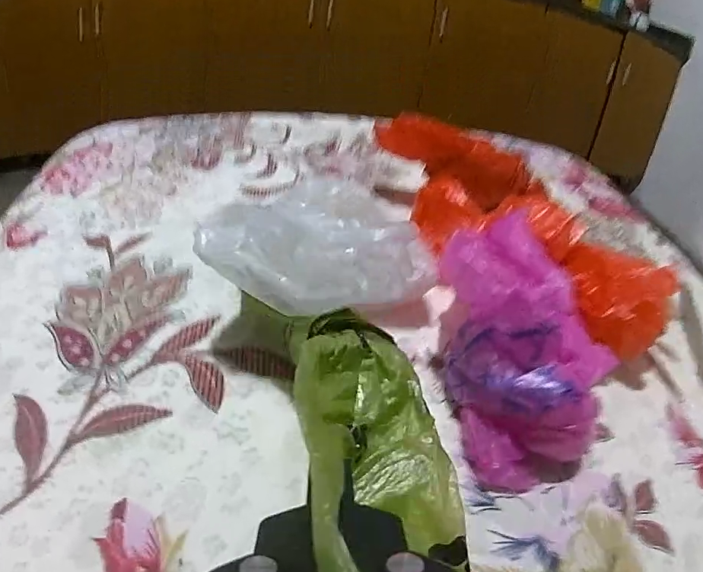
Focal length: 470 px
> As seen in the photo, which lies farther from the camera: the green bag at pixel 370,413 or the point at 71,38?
the point at 71,38
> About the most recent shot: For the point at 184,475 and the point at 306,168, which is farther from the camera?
the point at 306,168
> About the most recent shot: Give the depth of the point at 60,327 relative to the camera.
roughly 19.0 centimeters
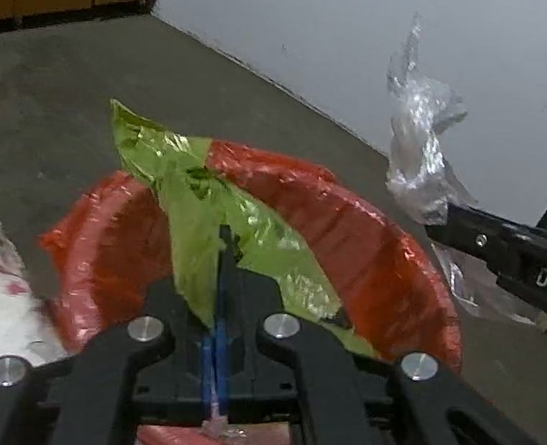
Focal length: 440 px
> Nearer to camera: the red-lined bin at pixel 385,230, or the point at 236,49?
the red-lined bin at pixel 385,230
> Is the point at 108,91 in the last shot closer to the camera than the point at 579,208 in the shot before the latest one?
no
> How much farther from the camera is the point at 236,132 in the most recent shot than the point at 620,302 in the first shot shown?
120.8 centimeters
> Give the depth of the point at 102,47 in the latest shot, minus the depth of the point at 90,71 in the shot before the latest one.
26.4 centimeters
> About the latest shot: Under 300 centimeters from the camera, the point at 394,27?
yes
